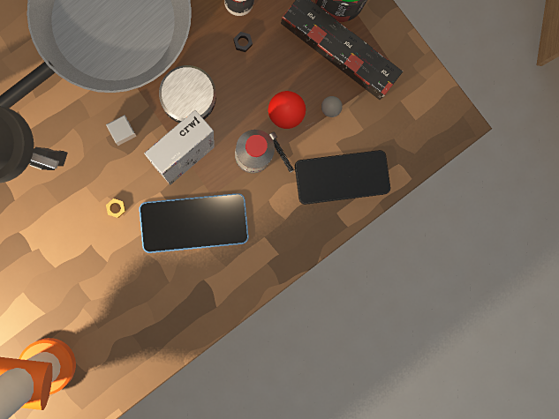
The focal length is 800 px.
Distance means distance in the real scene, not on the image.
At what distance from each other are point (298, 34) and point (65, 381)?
24.50 inches

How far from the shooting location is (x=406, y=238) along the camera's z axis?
201.2 cm

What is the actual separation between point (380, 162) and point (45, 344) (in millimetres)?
566

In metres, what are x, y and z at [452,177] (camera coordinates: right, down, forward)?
(0.439, -0.081, 2.030)

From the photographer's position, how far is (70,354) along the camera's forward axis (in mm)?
1158

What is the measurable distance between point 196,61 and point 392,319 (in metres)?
1.013

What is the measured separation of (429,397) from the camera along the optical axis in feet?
6.547

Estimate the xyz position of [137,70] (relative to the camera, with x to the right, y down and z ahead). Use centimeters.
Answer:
(-21.6, -21.2, 120.9)

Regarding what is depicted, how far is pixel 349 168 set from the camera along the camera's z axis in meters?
1.222

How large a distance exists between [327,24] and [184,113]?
254mm

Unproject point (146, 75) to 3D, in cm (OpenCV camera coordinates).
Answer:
(-20.0, -20.2, 119.4)

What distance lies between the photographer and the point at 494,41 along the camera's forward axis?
6.749 ft

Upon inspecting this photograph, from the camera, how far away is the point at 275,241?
1.216 metres

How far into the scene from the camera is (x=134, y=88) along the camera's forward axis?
1167 mm

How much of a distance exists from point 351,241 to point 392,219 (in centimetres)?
11.7

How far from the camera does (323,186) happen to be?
3.995ft

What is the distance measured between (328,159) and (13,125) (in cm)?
55.3

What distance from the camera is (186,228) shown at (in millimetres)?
1198
